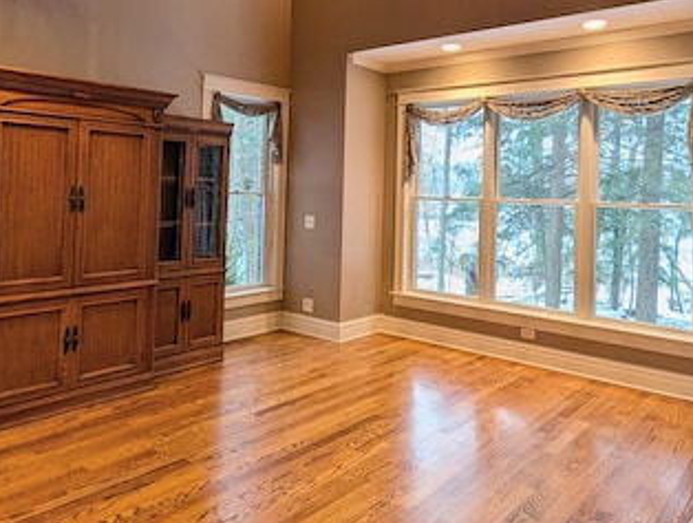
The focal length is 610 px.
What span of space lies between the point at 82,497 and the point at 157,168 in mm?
2124

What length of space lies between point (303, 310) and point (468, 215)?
178cm

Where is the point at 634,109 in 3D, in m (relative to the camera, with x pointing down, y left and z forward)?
(-1.11, -2.08, 4.25)

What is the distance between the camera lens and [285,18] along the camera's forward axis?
18.5ft

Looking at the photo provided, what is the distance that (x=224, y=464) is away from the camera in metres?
3.21

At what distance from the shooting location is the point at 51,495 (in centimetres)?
289

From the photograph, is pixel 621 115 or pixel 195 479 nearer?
pixel 195 479

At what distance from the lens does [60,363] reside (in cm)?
382

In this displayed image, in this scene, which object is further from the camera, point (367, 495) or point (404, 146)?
point (404, 146)

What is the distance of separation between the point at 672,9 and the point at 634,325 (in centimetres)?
221

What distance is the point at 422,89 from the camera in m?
5.47

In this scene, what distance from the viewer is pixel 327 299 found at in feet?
18.5

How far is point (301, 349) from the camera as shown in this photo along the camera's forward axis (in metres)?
5.32

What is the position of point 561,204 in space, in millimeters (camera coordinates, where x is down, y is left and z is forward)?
(-483, -1718, 4814)

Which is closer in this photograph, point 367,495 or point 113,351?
point 367,495

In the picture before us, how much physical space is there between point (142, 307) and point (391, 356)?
2.07 m

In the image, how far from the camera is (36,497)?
2865 millimetres

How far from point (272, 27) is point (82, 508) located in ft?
14.1

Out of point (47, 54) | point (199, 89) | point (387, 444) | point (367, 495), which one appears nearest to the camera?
point (367, 495)

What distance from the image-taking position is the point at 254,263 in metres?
5.78

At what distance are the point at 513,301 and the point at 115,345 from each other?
3.11m

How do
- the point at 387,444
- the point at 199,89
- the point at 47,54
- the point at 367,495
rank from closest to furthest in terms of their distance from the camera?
the point at 367,495
the point at 387,444
the point at 47,54
the point at 199,89

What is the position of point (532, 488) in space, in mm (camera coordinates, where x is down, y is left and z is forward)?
(1042, -878, 3028)
